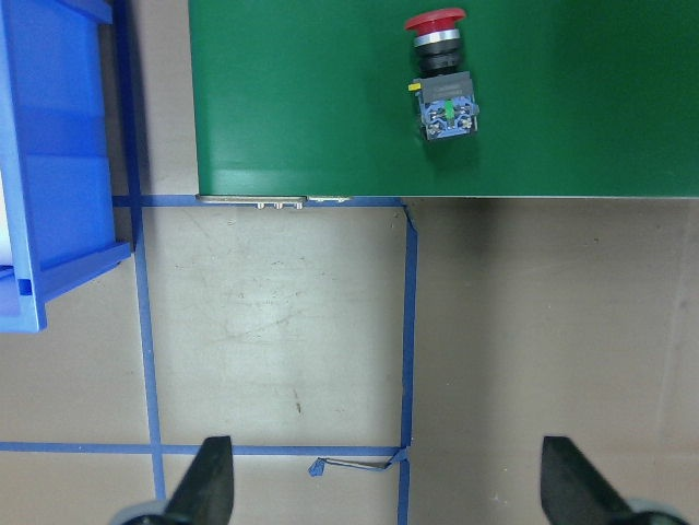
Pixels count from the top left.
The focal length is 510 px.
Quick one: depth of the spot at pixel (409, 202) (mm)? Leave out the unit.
436

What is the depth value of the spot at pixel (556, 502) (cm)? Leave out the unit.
13.4

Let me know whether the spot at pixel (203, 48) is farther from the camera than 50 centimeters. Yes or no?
No

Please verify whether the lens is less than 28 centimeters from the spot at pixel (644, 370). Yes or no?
No

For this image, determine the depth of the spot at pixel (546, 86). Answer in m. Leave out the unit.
0.349

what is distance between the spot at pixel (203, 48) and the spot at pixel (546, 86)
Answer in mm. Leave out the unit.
237

